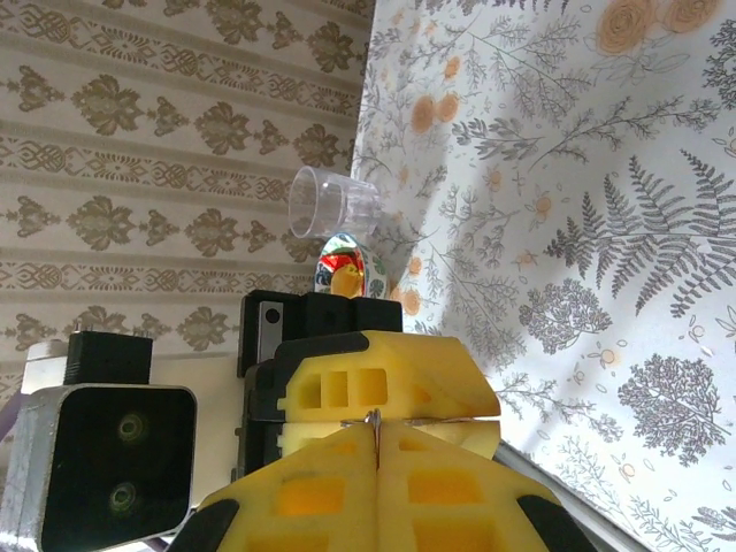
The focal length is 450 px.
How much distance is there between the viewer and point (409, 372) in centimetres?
11.8

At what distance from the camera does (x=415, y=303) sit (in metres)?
0.483

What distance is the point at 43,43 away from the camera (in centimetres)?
48.5

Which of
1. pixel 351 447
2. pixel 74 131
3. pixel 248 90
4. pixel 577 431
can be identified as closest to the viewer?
pixel 351 447

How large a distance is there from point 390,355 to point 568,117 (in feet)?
0.942

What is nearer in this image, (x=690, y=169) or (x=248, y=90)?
(x=690, y=169)

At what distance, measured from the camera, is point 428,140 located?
1.551ft

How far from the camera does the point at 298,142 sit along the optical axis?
0.653 meters

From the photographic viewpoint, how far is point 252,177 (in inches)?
24.91

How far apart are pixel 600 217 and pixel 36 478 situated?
0.324 meters

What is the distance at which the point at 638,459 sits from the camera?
11.02 inches

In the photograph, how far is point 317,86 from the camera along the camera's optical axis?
0.648m

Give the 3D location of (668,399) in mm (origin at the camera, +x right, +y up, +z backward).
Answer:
(178, -74, -266)

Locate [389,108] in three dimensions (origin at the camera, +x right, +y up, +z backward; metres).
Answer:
(0.022, 0.201, -0.538)

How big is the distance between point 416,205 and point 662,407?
0.296 metres

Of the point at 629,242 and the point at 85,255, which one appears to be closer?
the point at 629,242

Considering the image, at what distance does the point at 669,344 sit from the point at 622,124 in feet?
0.476
